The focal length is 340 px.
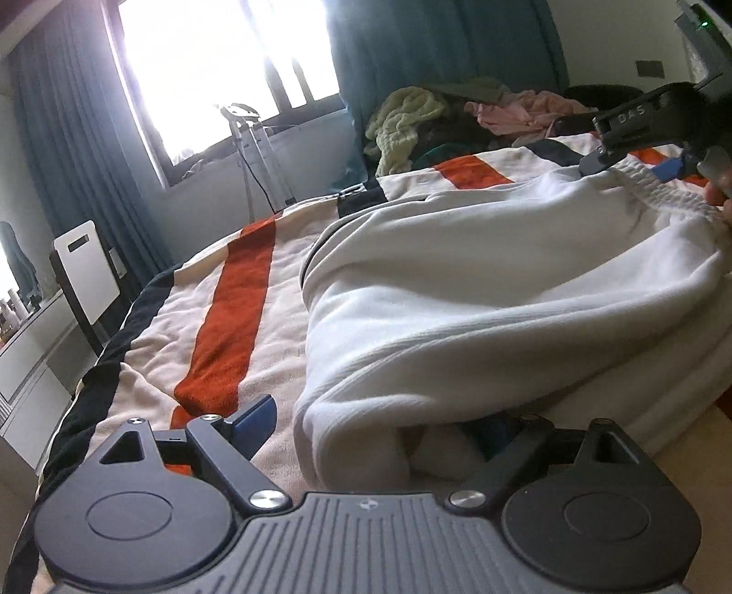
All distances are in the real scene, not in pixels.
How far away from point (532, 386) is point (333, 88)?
6.435 ft

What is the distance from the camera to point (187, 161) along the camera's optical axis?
1602mm

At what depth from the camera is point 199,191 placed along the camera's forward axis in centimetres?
162.9

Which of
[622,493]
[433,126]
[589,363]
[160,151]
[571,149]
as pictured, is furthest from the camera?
[160,151]

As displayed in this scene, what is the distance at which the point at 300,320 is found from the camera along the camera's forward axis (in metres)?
0.334

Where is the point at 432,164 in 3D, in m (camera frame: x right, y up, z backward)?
(0.255, 0.599, -1.221)

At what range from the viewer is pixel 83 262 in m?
1.057

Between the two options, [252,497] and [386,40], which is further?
[386,40]

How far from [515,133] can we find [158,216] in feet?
6.081

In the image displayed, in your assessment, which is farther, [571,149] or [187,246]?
[187,246]

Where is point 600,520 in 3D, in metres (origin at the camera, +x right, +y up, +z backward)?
(0.045, -0.038, -0.046)

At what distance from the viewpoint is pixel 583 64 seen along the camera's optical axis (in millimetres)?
1236

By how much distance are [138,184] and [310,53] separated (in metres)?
1.201

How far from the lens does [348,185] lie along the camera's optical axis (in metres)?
1.507

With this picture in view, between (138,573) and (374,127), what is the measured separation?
1.681 meters

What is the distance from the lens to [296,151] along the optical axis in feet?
5.297

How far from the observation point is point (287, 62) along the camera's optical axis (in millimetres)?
1471

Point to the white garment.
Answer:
[481,283]
